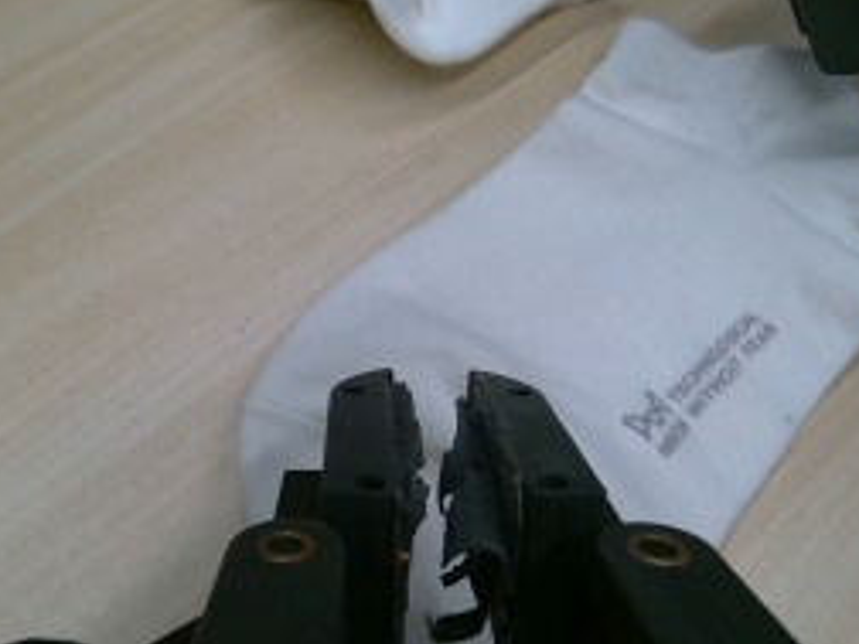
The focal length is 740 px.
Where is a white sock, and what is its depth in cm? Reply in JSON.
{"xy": [666, 270], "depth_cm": 15.6}
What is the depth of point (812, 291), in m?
0.156
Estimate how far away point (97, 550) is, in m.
0.119
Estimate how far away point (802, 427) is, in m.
0.142
